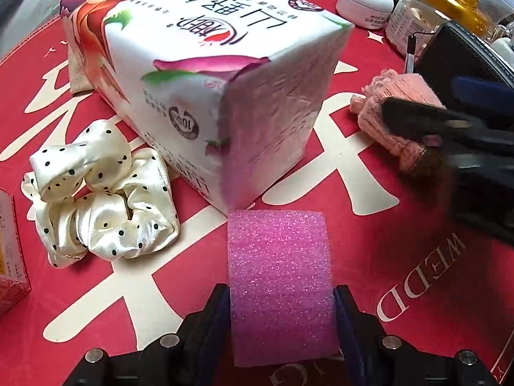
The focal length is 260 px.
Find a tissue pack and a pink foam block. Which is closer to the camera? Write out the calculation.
Tissue pack: pixel (211, 81), depth ≈ 6.4 cm
Pink foam block: pixel (280, 286), depth ≈ 12.2 cm
Comparison: 6.4 < 12.2
Answer: tissue pack
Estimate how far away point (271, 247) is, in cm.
12.8
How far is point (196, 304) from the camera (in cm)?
13.2
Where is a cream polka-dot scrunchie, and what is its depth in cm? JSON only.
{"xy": [105, 205], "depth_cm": 11.2}
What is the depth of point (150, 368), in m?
0.062
